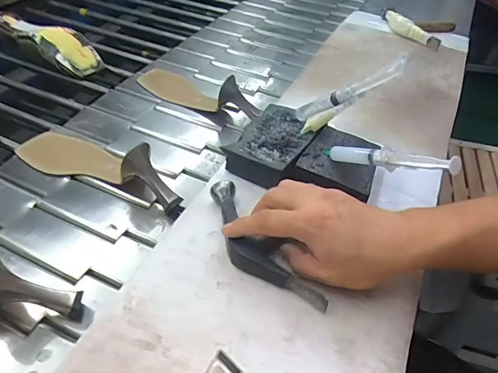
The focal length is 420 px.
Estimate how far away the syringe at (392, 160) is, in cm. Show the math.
Opposite edges: (323, 151), (461, 169)
Real size ≈ 13.9 cm
Size in pixels = √((461 − 323)² + (169 − 151)²) = 139 px
Depth = focal length × real size ÷ size in pixels = 420 × 13.9 ÷ 139 = 42.0 cm
